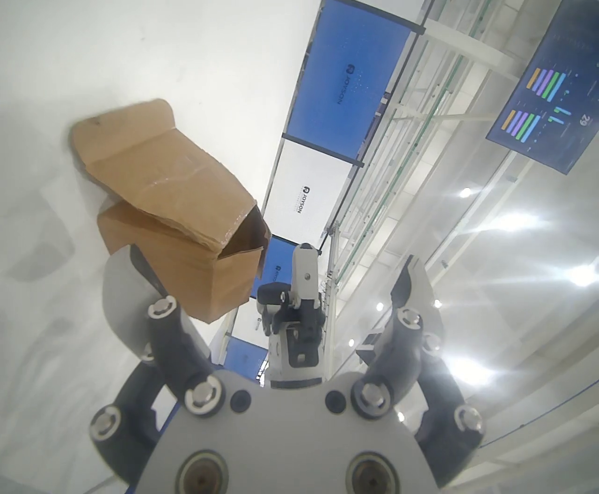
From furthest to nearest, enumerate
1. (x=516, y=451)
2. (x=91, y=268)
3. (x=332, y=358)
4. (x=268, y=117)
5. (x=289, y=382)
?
1. (x=332, y=358)
2. (x=516, y=451)
3. (x=268, y=117)
4. (x=289, y=382)
5. (x=91, y=268)

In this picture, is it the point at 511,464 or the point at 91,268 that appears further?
the point at 511,464

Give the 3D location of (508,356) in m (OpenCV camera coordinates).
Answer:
(3.908, 1.963, 3.731)

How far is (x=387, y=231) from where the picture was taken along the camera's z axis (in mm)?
5506

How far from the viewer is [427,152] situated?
445.2cm

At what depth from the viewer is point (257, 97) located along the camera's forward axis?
1.021 feet

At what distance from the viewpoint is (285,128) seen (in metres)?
3.02

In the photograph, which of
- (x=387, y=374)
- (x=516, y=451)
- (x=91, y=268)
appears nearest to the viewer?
(x=387, y=374)

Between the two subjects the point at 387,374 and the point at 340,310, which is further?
the point at 340,310

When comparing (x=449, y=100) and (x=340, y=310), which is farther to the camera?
(x=340, y=310)

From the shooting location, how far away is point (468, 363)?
4169 mm

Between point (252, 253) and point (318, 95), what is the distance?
10.541ft

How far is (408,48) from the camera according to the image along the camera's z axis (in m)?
2.45

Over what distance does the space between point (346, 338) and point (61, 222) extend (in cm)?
731.5

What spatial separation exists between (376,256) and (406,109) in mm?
3477

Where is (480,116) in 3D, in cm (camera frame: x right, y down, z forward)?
(294.8, -202.9, 326.0)

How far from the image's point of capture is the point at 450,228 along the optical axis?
167.04 inches

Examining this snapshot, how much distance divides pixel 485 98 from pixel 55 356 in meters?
5.04

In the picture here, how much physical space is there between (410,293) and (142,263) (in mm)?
117

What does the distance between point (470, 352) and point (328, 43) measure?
5.59 metres

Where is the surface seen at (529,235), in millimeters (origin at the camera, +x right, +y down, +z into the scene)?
(3833, -191, 3357)

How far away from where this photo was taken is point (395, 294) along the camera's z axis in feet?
0.34

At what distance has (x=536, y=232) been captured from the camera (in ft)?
10.70
